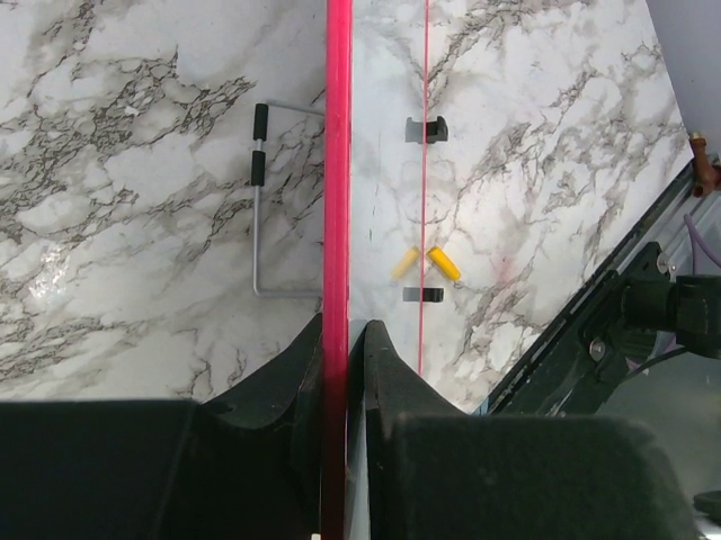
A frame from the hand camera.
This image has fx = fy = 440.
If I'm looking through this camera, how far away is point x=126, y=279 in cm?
30.2
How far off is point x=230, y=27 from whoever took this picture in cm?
32.8
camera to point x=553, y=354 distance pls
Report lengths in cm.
52.6
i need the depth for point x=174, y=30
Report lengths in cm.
31.0
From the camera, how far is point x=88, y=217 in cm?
29.0
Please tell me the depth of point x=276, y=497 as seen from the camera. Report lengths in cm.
6.6
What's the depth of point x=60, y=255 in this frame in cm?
28.3
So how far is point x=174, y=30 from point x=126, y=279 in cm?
17.9
